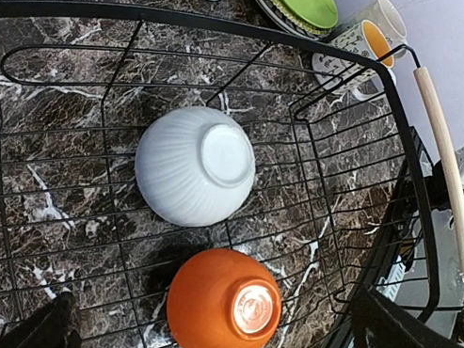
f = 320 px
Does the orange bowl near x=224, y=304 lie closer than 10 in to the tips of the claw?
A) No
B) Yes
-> B) Yes
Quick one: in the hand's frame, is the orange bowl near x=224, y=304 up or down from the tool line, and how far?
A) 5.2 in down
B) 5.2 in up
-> A) 5.2 in down
